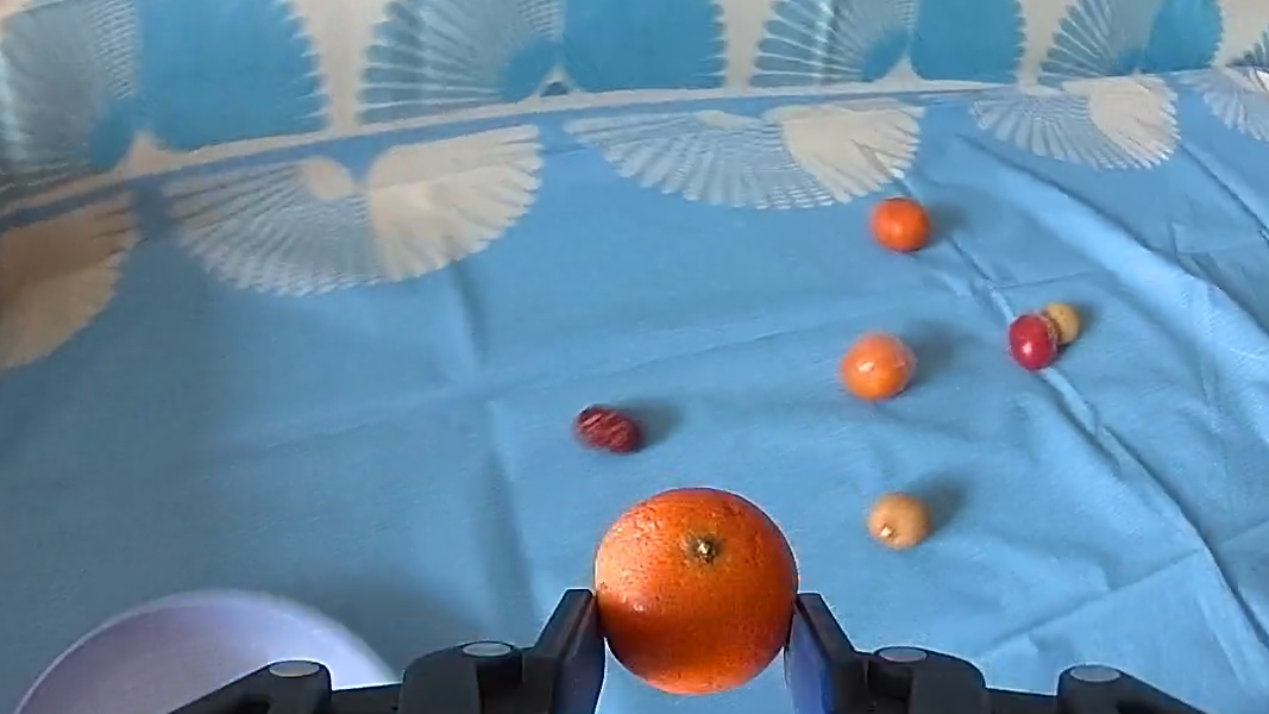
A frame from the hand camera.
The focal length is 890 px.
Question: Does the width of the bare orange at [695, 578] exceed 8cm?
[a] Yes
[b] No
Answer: [b]

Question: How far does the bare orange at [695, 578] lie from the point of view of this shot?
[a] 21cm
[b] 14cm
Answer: [b]

